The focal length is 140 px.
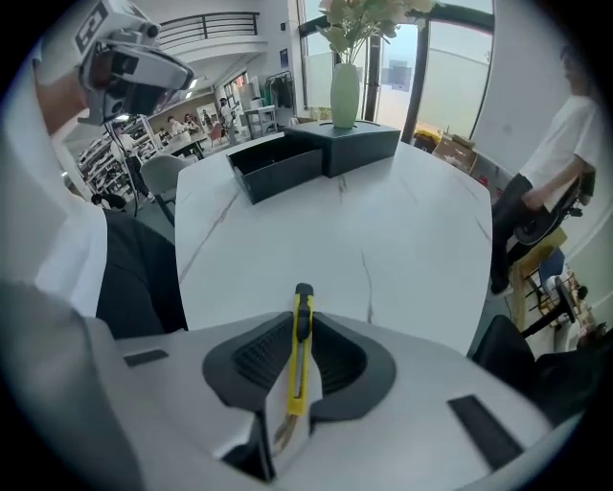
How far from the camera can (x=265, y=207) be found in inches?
7.93

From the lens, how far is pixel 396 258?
0.14 m

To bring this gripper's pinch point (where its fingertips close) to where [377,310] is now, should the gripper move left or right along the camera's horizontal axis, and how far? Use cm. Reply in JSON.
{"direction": "right", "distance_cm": 7.1}

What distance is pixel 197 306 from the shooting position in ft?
0.39

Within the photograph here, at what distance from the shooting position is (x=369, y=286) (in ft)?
0.41

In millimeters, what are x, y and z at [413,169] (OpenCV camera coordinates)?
(256, -171, 272)

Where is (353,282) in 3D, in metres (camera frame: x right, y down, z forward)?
(0.046, 0.038, 0.129)

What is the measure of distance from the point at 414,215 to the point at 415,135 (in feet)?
8.45

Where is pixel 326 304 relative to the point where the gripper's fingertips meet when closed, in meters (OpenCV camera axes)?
(0.026, 0.001, 0.012)

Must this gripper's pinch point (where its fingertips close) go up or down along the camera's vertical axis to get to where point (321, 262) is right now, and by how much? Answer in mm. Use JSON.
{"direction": "up", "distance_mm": 33}

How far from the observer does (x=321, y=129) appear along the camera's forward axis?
0.23m

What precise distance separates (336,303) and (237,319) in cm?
8.9

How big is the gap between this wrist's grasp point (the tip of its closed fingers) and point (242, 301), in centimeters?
5.2

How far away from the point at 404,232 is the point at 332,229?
93 millimetres

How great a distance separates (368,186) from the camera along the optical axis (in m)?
0.23

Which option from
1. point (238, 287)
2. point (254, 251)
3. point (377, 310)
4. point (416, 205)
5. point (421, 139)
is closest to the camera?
point (377, 310)

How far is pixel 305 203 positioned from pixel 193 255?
163 mm

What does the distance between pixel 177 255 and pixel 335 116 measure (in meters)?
0.36

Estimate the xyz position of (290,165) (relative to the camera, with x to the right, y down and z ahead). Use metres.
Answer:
(-0.020, -0.112, 0.197)

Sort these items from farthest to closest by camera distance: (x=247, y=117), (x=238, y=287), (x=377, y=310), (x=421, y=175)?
(x=247, y=117) → (x=421, y=175) → (x=238, y=287) → (x=377, y=310)

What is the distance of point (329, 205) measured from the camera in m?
0.20

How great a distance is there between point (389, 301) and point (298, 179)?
20.7 cm

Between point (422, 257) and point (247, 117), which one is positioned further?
point (247, 117)

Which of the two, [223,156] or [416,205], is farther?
[223,156]

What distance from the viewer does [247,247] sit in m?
0.16

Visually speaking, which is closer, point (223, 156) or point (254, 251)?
point (254, 251)

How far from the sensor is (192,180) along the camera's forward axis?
11.59 inches
